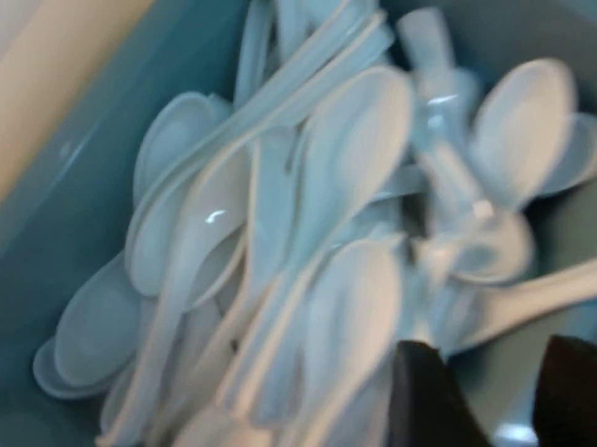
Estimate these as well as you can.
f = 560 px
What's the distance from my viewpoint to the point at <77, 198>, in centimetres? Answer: 22.8 centimetres, roughly.
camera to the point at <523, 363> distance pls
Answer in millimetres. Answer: The point at <523, 363> sits about 223 millimetres away.
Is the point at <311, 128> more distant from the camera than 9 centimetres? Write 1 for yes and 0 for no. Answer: 1
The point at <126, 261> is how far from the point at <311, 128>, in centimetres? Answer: Around 9.4 centimetres.
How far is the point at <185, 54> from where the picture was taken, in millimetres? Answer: Its depth is about 234 millimetres.
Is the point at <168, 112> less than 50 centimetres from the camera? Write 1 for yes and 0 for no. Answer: 1
